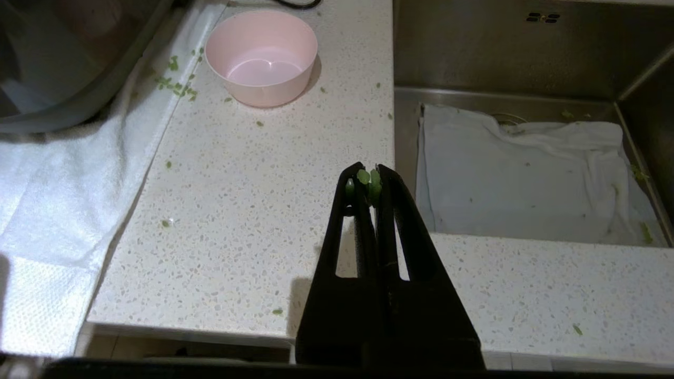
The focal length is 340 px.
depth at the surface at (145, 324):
27.4 cm.
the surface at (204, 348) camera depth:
29.5 cm.
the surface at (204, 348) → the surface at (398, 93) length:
52.6 cm.
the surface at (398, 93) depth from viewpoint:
64.2 cm.
